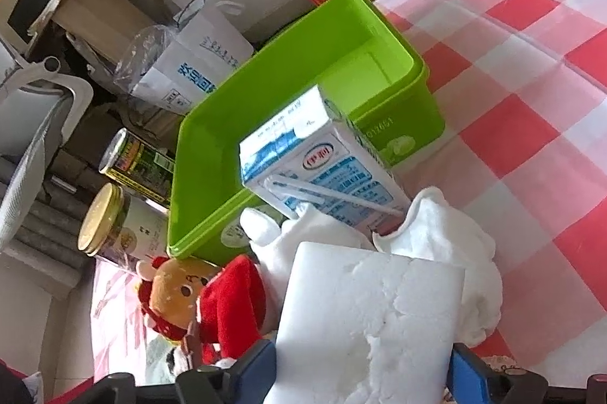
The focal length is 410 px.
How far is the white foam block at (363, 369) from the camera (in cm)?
13.5
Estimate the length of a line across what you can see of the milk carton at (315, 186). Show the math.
True size ≈ 6.6 cm
Edges: (286, 214), (366, 140)
Size in the image = √((366 - 286)² + (214 - 140)²) = 109 px
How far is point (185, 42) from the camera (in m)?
0.95
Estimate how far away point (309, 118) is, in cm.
21.0
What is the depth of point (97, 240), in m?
0.36
